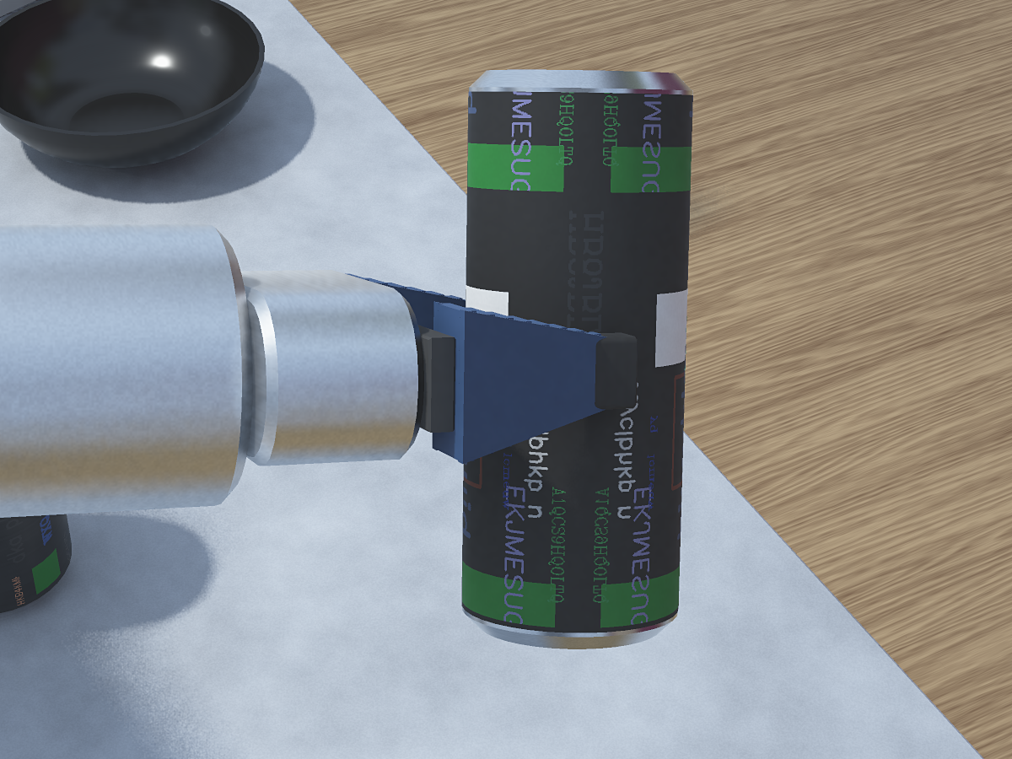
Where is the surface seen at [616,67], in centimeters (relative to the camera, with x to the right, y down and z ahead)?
(15.3, -43.0, 271.0)

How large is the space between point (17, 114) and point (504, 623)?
70.6 cm

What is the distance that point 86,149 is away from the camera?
1021 mm

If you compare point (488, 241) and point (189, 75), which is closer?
point (488, 241)

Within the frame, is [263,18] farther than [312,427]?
Yes

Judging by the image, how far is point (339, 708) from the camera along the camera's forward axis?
782mm

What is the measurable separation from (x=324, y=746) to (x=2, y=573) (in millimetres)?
151

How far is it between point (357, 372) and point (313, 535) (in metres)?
0.455

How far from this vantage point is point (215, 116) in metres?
1.036

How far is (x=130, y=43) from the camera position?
1136mm

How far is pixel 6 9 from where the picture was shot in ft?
3.910

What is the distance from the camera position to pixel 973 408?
216.9 centimetres

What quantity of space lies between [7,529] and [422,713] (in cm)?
18.1

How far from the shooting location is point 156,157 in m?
1.040

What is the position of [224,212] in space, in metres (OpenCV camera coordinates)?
(-0.149, -0.088, 1.041)

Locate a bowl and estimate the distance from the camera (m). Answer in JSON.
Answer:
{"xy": [125, 77], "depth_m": 1.131}

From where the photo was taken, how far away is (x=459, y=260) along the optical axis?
1013 millimetres

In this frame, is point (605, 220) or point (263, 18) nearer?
point (605, 220)
